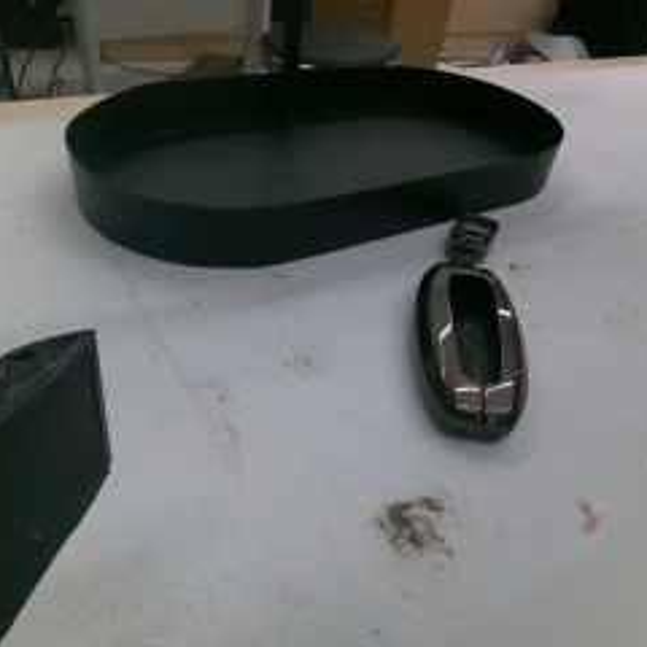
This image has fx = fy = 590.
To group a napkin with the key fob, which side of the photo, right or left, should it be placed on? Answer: right
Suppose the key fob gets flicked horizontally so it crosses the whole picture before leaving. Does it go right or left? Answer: left
